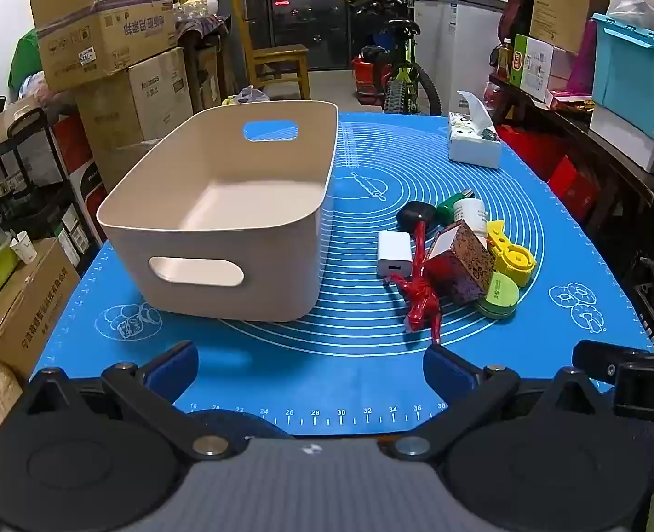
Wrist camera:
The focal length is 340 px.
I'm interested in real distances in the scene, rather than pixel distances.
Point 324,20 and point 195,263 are 3.237 m apart.
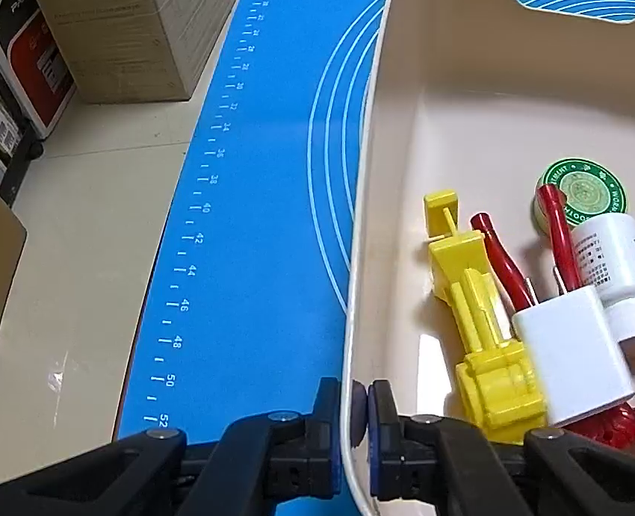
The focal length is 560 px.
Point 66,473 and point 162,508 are 0.016 m apart.
